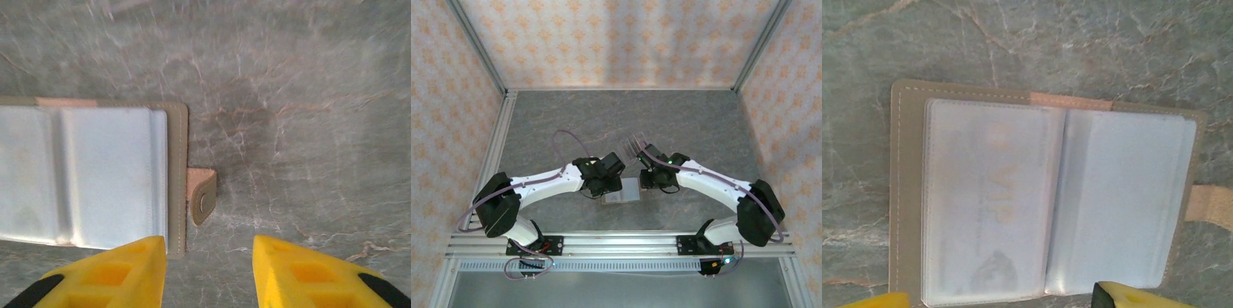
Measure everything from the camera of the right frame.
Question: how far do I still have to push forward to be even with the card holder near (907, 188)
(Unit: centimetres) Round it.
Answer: 6

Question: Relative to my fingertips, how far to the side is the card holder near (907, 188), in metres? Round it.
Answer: left 0.04

